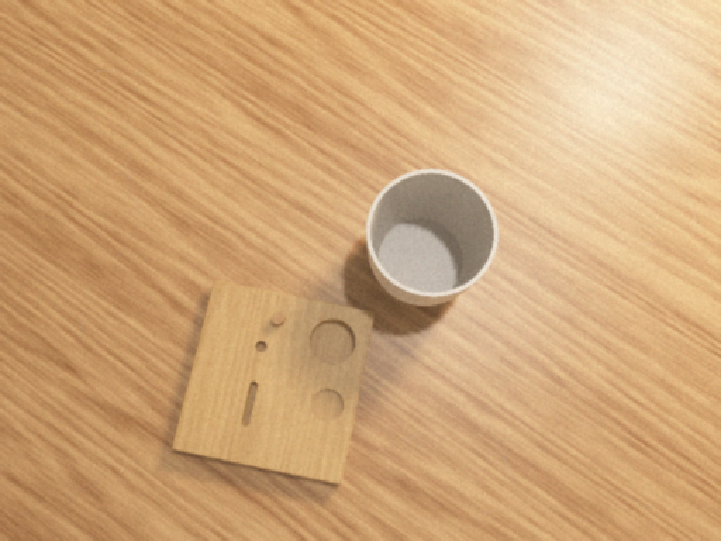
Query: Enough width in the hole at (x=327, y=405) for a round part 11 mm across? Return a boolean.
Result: true
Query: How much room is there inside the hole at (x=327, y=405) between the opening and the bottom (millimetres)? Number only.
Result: 4
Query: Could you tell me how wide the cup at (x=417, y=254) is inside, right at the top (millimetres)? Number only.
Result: 63
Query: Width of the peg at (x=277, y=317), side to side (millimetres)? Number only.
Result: 7
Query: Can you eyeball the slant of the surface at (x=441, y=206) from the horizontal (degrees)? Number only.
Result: 82
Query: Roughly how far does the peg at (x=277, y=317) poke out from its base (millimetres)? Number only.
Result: 7
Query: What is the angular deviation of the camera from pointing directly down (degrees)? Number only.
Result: 12
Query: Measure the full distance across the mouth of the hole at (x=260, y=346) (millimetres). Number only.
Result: 7
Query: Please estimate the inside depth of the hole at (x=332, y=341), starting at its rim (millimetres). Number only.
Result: 8
